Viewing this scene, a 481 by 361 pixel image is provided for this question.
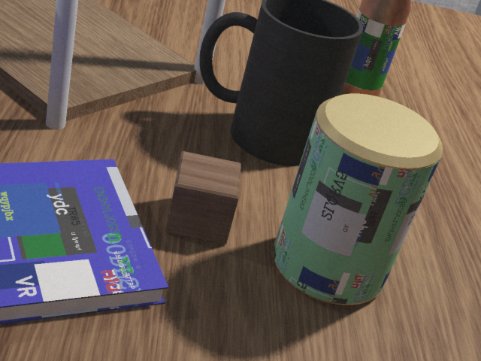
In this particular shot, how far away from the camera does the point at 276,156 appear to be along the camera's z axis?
57.0 cm

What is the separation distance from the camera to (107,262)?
42.8 cm

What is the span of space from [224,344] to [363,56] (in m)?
0.339

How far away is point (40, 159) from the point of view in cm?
51.4

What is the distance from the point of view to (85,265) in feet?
1.383

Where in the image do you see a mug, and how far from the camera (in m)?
(284,73), 0.534 m

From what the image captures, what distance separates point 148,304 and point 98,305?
0.028 metres

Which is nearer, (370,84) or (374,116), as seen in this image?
(374,116)

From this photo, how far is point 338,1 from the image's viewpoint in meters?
0.896

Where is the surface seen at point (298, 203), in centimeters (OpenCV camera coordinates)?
(3.4, 1.3, 44.1)

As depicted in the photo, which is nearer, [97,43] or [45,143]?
[45,143]

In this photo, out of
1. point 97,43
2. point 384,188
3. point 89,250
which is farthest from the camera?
point 97,43

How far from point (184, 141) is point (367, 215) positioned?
19.9 cm

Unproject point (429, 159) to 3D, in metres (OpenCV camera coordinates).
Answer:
(0.102, -0.011, 0.409)

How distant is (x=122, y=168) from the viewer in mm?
527

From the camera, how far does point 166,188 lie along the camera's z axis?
1.703 ft

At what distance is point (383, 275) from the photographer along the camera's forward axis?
1.495 feet

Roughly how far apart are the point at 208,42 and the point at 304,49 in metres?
0.083
